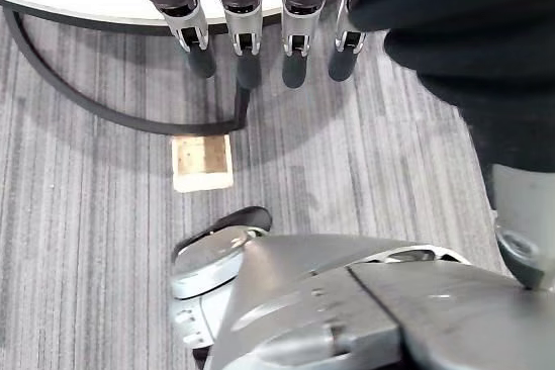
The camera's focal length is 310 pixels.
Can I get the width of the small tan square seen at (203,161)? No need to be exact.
11 cm.
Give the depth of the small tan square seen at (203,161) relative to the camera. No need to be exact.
59 cm.
